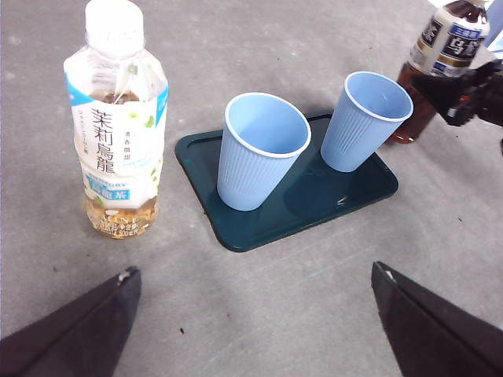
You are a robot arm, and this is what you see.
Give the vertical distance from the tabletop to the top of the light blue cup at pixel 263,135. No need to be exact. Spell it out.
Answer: four inches
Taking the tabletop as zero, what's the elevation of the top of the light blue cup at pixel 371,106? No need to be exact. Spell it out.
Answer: four inches
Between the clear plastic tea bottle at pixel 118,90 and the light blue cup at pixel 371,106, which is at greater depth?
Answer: the light blue cup
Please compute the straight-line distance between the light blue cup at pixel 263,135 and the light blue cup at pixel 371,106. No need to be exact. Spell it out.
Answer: six inches
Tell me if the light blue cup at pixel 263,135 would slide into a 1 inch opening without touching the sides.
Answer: no
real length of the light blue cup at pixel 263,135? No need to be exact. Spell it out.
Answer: five inches
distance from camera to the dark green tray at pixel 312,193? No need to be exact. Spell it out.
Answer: seventeen inches
